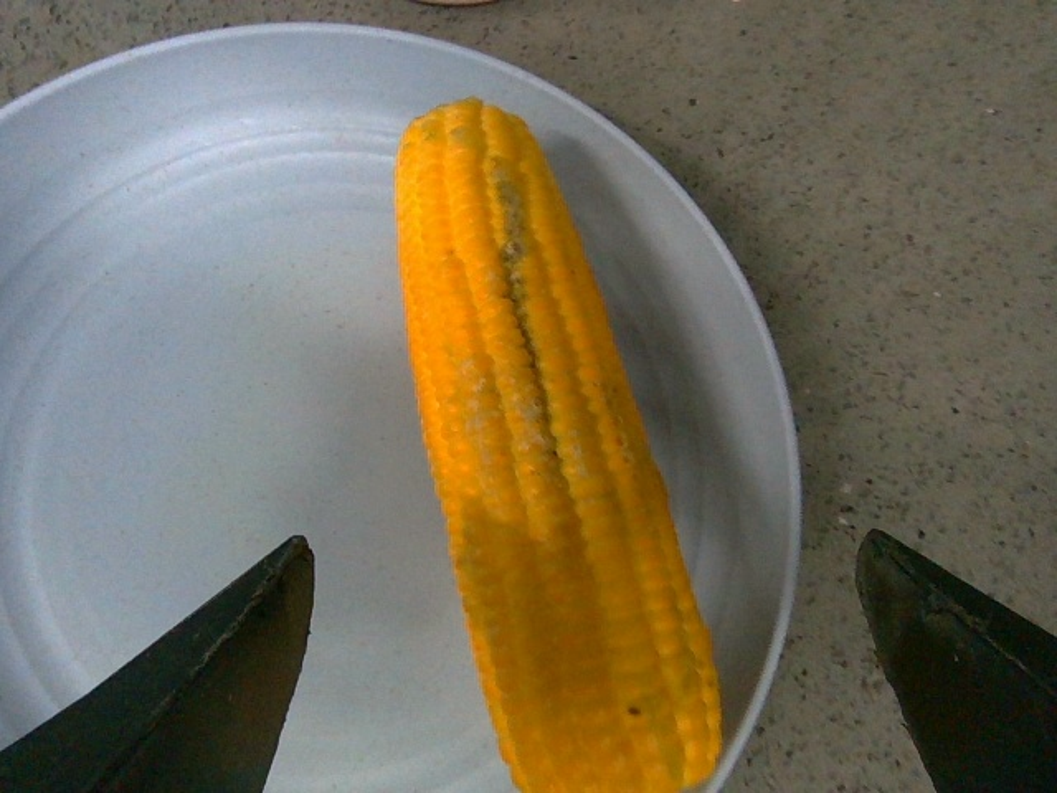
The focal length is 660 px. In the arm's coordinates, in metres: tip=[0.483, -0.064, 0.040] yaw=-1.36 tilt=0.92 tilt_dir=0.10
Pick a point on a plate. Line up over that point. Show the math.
Plate: at (207, 395)
Where the gripper would land: (548, 573)
Gap right in the image ≈ -0.081 m
Gap up in the image ≈ 0.046 m
Image right, in the arm's axes = (cos(yaw), sin(yaw)) = (cos(-1.36), sin(-1.36)) = (0.209, -0.978)
Image up, in the arm's axes = (-sin(yaw), cos(yaw)) = (0.978, 0.209)
Move = gap right * image right + gap up * image up = -0.081 * (0.209, -0.978) + 0.046 * (0.978, 0.209) = (0.028, 0.089) m
Target = tip + move = (0.483, -0.064) + (0.028, 0.089) = (0.511, 0.025) m
Distance to move = sqrt(0.028^2 + 0.089^2) = 0.093 m
Already lined up (within 0.02 m)? 0.093 >= 0.02, so no
